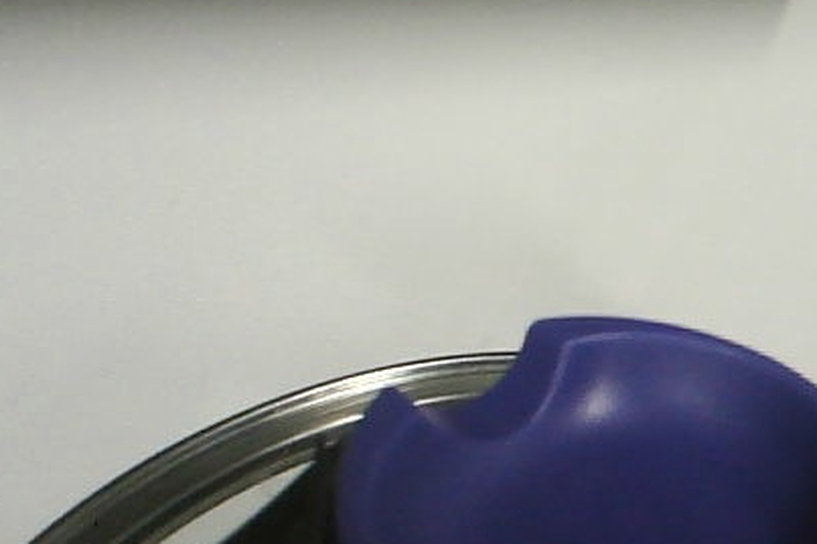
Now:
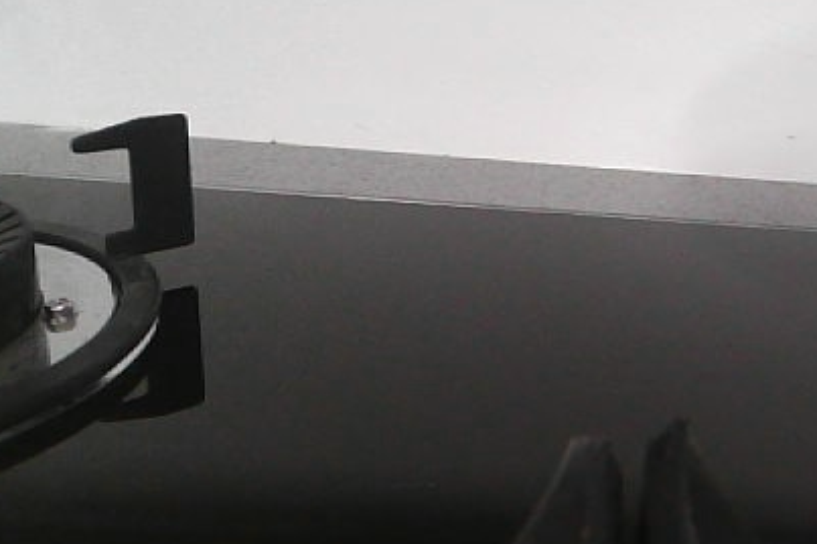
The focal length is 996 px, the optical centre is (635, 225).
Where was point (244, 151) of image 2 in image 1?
out of view
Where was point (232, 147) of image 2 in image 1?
out of view
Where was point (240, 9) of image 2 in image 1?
out of view
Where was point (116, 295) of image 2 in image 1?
out of view
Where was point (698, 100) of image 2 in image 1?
out of view
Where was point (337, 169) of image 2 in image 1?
out of view
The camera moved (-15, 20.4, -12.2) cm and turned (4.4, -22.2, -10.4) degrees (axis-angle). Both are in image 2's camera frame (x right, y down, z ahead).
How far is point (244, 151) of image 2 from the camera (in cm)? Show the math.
In image 1: out of view, so can't triangulate
Depth ≈ 53.5 cm
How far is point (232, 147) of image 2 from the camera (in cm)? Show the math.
In image 1: out of view, so can't triangulate
Depth ≈ 53.8 cm
